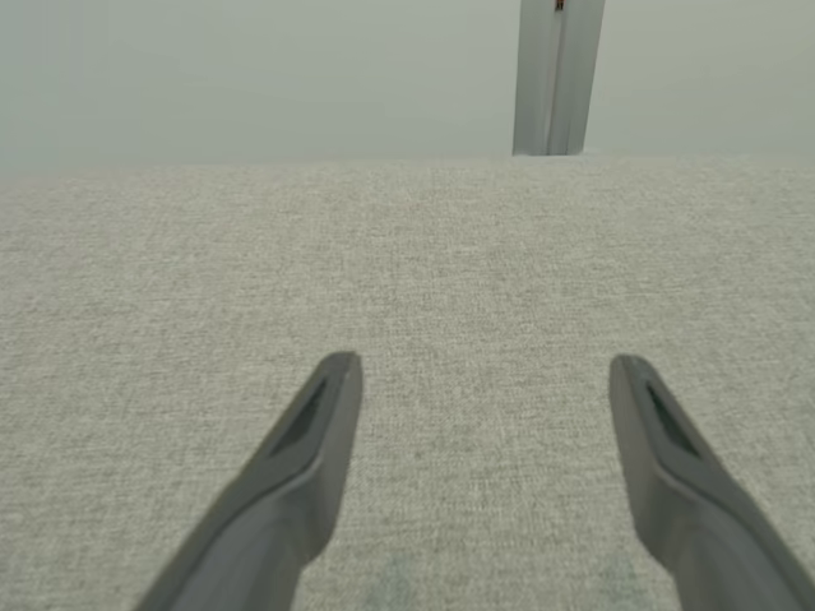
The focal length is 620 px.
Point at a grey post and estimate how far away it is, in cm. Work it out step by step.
Position in the image: (558, 31)
Endpoints: (520, 25), (601, 30)
Size in the image = sqrt((601 - 520)^2 + (30 - 25)^2) = 81 px
True size ≈ 7.9 cm
Distance = focal length * true size / size in the image = 620 * 7.9 / 81 = 60.5 cm
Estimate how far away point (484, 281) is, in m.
0.22
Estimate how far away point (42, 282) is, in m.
0.22
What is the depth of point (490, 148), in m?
0.65
